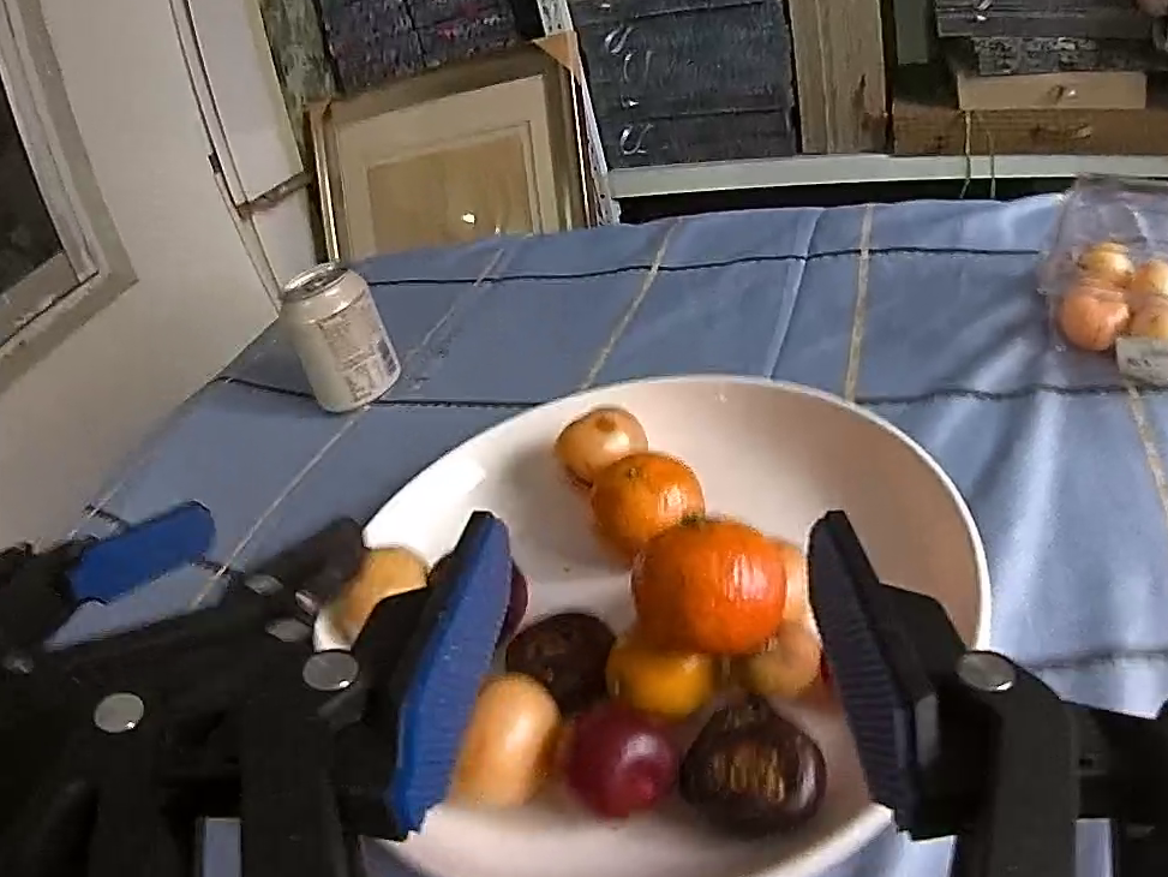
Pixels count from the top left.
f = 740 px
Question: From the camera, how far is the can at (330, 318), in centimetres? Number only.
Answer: 43.6

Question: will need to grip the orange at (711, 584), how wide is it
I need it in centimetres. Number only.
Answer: 4.6

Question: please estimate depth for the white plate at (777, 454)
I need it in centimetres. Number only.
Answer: 33.0

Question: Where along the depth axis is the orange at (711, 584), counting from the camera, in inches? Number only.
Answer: 7.9

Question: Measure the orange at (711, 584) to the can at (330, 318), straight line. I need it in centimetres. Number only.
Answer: 33.5

